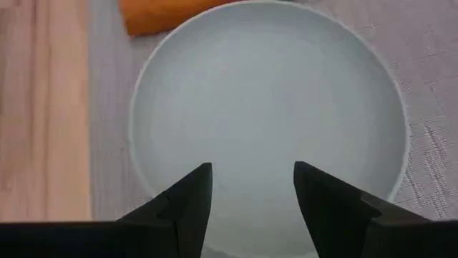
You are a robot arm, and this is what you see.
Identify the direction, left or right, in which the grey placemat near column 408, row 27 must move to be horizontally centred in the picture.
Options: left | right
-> left
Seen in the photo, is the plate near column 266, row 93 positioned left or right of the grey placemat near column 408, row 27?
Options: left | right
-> left
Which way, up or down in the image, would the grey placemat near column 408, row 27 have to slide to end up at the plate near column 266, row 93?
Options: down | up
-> down
